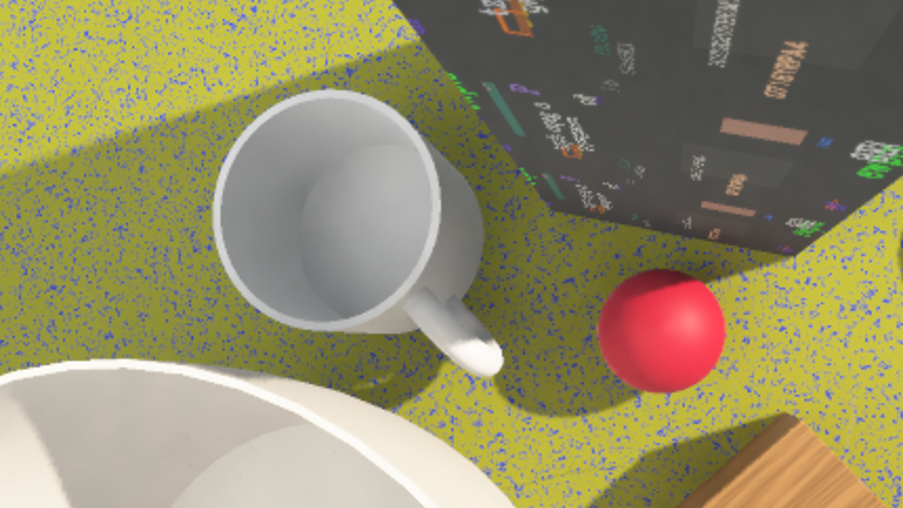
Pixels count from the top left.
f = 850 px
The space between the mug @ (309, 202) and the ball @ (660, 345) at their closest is 3.1 centimetres.
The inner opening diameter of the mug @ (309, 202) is 6.6 centimetres.
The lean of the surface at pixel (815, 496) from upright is 90 degrees.
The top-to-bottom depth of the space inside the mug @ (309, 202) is 5.5 centimetres.
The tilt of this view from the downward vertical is 16 degrees.
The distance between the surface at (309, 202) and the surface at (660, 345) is 13.9 centimetres.
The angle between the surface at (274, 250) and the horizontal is 89 degrees.
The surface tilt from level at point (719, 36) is 90 degrees.
